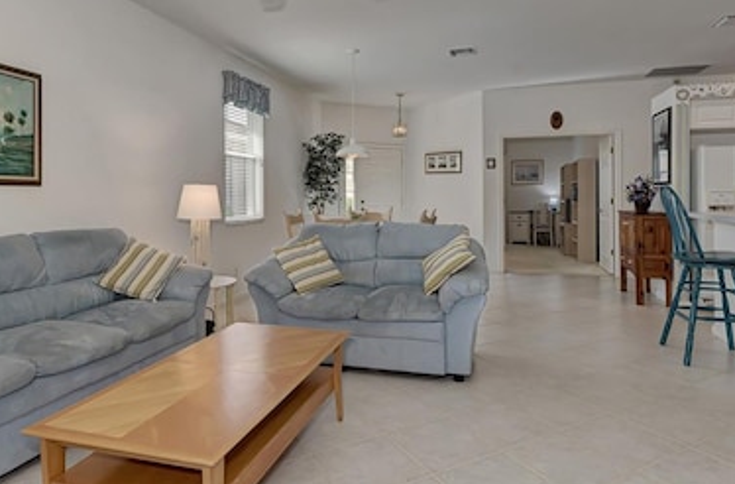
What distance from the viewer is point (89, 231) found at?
343 cm

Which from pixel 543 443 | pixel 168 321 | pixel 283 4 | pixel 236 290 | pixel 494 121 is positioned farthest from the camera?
pixel 494 121

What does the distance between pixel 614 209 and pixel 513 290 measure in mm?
2032

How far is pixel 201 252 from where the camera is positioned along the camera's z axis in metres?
4.33

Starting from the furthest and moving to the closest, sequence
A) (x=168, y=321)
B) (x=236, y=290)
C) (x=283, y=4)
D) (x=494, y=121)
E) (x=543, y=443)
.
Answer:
(x=494, y=121) → (x=236, y=290) → (x=283, y=4) → (x=168, y=321) → (x=543, y=443)

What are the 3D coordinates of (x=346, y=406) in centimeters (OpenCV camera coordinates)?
(-11, 87, 300)

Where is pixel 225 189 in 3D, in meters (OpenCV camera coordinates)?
(-1.47, -0.55, 5.51)

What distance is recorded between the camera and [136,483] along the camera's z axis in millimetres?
1766

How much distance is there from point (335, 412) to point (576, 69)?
515 centimetres

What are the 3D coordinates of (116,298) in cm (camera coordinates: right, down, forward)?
(-156, 33, 338)

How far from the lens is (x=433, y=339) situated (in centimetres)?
332

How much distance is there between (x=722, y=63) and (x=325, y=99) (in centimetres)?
512

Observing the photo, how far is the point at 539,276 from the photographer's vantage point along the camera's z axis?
24.3 feet

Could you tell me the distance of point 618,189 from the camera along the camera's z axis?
711 cm

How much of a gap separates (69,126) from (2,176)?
0.63 metres

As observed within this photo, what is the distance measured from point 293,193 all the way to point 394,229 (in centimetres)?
357

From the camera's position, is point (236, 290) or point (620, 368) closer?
point (620, 368)

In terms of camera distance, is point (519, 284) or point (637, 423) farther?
point (519, 284)

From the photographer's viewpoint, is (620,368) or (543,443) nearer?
(543,443)

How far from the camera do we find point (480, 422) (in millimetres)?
2808

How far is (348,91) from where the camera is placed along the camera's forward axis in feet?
24.4

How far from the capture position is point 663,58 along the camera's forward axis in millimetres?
5711

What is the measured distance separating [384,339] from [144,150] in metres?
2.46
